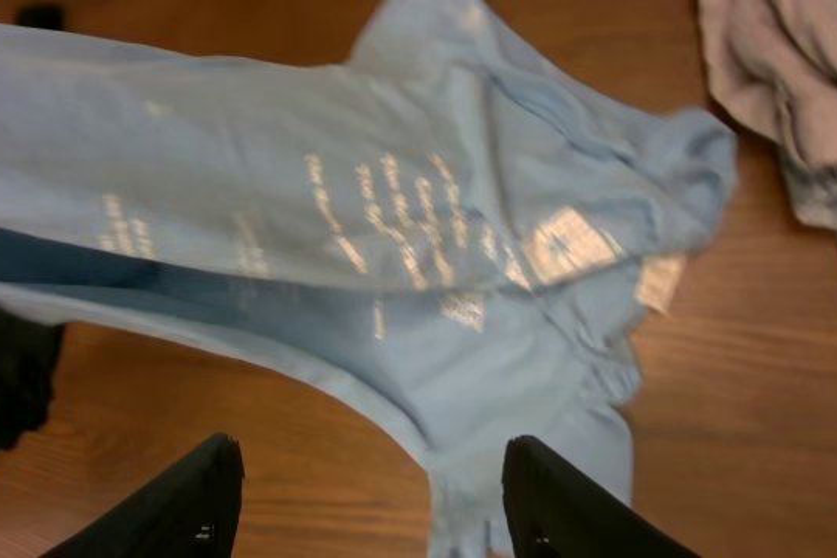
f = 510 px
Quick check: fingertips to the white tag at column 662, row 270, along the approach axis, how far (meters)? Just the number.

0.249

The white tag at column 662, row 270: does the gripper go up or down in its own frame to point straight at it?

down

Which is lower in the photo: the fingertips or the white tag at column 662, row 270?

the fingertips

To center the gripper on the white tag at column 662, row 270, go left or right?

right

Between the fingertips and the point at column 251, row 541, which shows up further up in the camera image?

the fingertips

